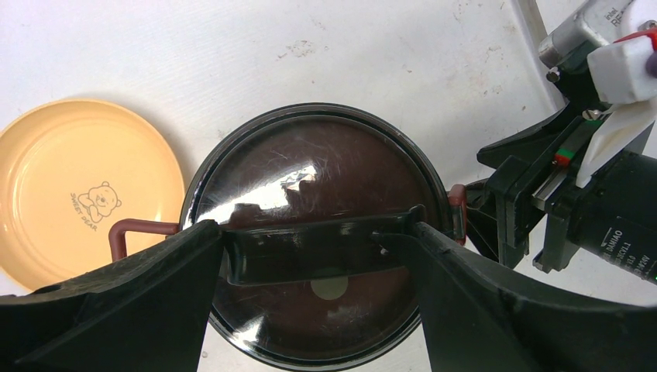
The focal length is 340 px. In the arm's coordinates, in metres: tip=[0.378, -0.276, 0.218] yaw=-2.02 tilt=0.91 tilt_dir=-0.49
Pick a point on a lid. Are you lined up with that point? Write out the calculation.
Lid: at (315, 164)
Where the gripper would land if it went straight down: (315, 228)
Gap right in the image ≈ 0.001 m
Gap up in the image ≈ 0.030 m
Image right, in the arm's axes = (cos(yaw), sin(yaw)) = (cos(-2.02), sin(-2.02)) = (-0.434, -0.901)
Image up, in the arm's axes = (-sin(yaw), cos(yaw)) = (0.901, -0.434)
Move = gap right × image right + gap up × image up = 0.001 × (-0.434, -0.901) + 0.030 × (0.901, -0.434) = (0.027, -0.014) m
New position = tip + move = (0.378, -0.276) + (0.027, -0.014) = (0.405, -0.290) m
Distance to move = √(0.027² + (-0.014)²) = 0.030 m
Lined up (within 0.02 m)? 0.030 ≥ 0.02, so no
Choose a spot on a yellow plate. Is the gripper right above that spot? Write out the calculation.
Yellow plate: at (90, 170)
Where the gripper would land if it went straight down: (315, 228)
Gap right in the image ≈ -0.231 m
Gap up in the image ≈ 0.041 m
Image right, in the arm's axes = (cos(yaw), sin(yaw)) = (cos(-2.02), sin(-2.02)) = (-0.434, -0.901)
Image up, in the arm's axes = (-sin(yaw), cos(yaw)) = (0.901, -0.434)
Move = gap right × image right + gap up × image up = -0.231 × (-0.434, -0.901) + 0.041 × (0.901, -0.434) = (0.137, 0.190) m
New position = tip + move = (0.378, -0.276) + (0.137, 0.190) = (0.515, -0.086) m
Distance to move = √(0.137² + 0.190²) = 0.234 m
Lined up (within 0.02 m)? 0.234 ≥ 0.02, so no
